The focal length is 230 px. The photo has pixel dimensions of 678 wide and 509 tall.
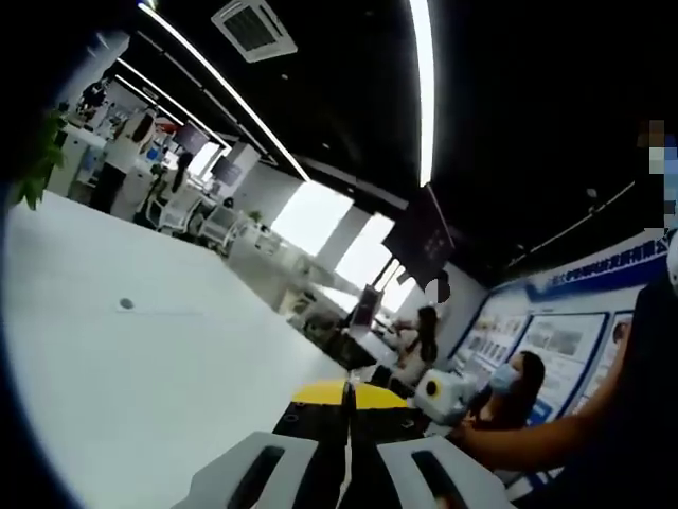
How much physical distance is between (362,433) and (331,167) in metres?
5.099

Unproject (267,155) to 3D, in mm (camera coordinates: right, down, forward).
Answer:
(-2380, -3491, 5442)

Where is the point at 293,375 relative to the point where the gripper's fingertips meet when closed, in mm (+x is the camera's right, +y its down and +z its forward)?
(-162, 237, 473)

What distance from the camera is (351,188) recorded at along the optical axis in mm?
4705

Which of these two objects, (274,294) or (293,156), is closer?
(274,294)

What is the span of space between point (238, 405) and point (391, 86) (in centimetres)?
275.0

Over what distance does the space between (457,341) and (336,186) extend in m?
4.468

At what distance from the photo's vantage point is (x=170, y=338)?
1.199 ft

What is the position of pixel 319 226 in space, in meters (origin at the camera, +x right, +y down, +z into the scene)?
(-0.744, -1.213, 5.252)

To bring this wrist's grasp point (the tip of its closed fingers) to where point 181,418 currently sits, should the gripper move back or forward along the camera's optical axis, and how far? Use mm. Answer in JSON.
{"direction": "forward", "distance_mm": 104}

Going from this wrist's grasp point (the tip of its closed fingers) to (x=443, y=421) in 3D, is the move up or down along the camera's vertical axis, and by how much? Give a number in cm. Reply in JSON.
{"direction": "down", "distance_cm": 13.6}

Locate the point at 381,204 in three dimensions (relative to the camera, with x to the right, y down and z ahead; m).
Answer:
(0.701, -1.630, 4.805)

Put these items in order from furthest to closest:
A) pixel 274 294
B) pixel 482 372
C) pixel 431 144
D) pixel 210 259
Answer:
1. pixel 482 372
2. pixel 431 144
3. pixel 274 294
4. pixel 210 259

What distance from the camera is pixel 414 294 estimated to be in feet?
14.580

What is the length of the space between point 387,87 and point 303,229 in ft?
12.957

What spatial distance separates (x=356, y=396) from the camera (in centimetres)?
9.4

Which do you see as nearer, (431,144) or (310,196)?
(431,144)

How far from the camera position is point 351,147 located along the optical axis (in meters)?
3.426

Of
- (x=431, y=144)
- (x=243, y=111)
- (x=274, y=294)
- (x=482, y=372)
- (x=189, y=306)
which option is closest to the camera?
(x=189, y=306)

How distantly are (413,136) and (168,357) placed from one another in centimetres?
308.8

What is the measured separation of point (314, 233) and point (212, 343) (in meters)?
4.935

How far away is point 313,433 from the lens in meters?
0.063

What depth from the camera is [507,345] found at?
209.3 centimetres

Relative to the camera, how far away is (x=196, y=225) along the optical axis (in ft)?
8.717

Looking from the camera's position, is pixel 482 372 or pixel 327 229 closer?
pixel 482 372

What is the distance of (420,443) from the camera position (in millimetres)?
53

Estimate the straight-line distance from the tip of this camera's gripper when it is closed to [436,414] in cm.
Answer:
20.5
